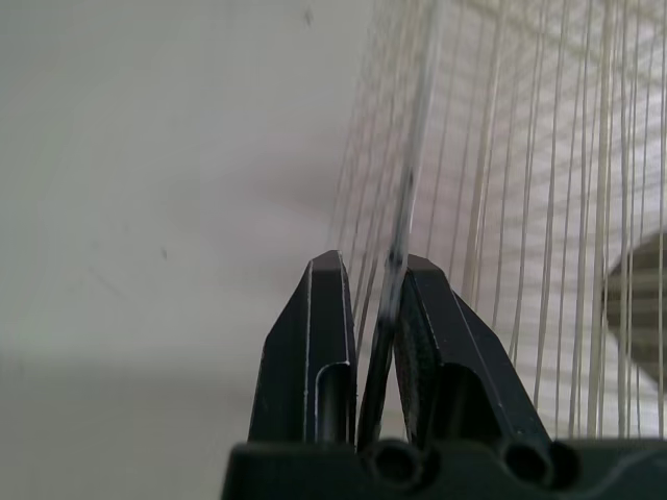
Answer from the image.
1. In the actual world, pixel (297, 299) is how far from pixel (470, 333), in mm?
It's about 31mm.
2. Give me the depth of pixel (140, 221). Measure in mm.
I'd say 172mm.
3. Please give distance of pixel (309, 27) from pixel (476, 207). Measure in mm.
I'd say 125mm.
4. Find the depth of pixel (426, 289). Measure in mm.
About 76mm from the camera.
